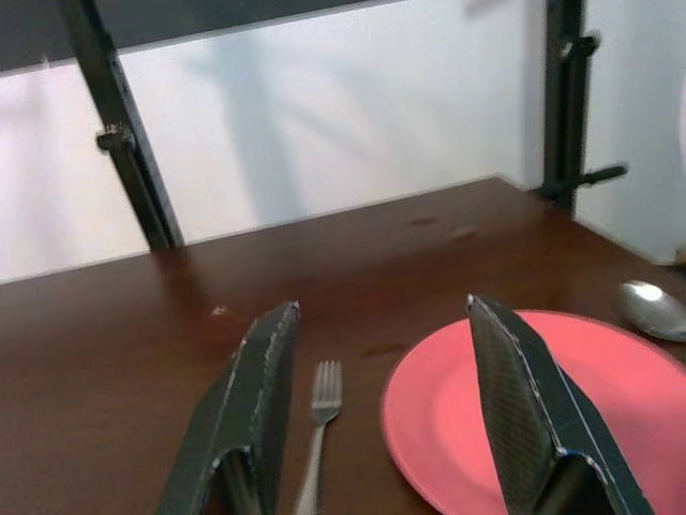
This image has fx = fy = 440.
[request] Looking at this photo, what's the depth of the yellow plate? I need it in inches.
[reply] no yellow plate in this image
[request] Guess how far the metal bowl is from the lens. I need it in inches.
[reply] not in view
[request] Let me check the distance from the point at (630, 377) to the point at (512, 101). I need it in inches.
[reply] around 30 inches
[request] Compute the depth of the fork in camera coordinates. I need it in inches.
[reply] around 12 inches
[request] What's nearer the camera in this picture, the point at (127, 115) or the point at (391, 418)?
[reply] the point at (391, 418)
